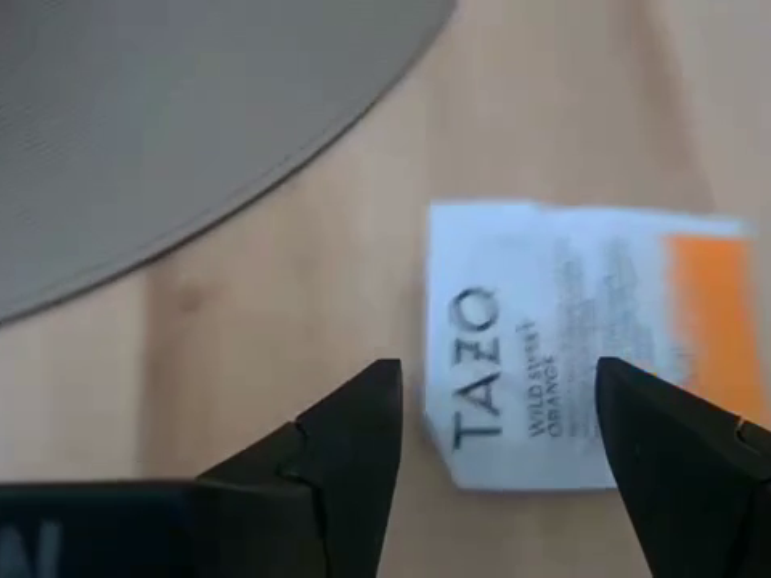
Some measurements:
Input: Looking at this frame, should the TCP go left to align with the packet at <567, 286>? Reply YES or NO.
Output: NO.
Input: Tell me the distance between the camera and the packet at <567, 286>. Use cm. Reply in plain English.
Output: From where the picture was taken, the packet at <567, 286> is about 12.3cm away.
